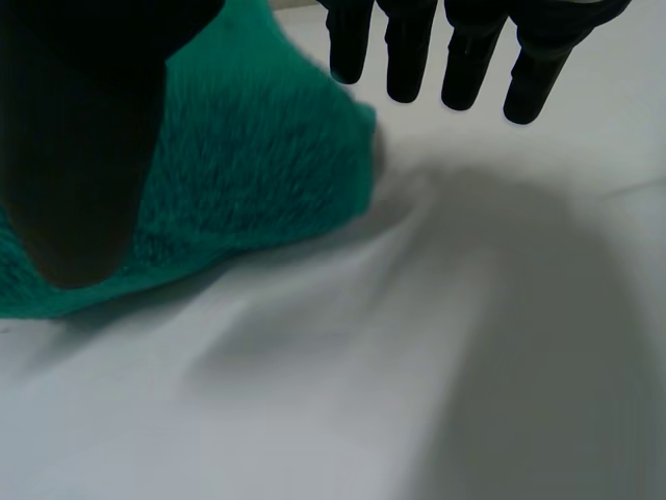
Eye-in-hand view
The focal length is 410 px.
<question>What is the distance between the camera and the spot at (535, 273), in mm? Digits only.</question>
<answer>147</answer>
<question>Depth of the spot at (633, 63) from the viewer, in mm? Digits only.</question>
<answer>252</answer>
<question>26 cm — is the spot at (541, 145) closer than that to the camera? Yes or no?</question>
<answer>Yes</answer>
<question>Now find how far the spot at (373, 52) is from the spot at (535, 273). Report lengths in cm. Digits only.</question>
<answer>31.4</answer>
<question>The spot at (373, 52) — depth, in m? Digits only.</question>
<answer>0.391</answer>
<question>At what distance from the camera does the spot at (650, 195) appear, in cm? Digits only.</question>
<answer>16.0</answer>
